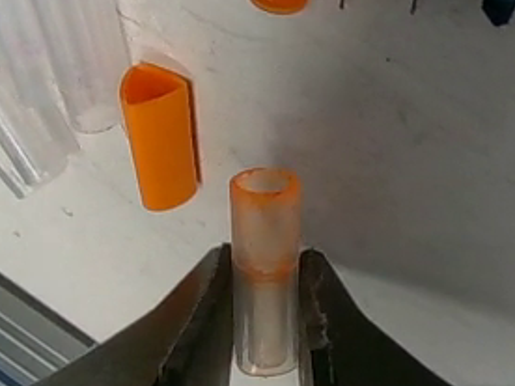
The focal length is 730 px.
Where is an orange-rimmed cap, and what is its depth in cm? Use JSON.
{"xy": [267, 215], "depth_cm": 13.0}
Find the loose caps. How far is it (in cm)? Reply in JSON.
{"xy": [17, 27], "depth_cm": 14.0}
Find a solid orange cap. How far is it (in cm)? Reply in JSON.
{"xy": [159, 135], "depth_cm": 14.1}
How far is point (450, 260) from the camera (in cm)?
13.5
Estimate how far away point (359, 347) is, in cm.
9.6
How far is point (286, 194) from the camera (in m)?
0.13
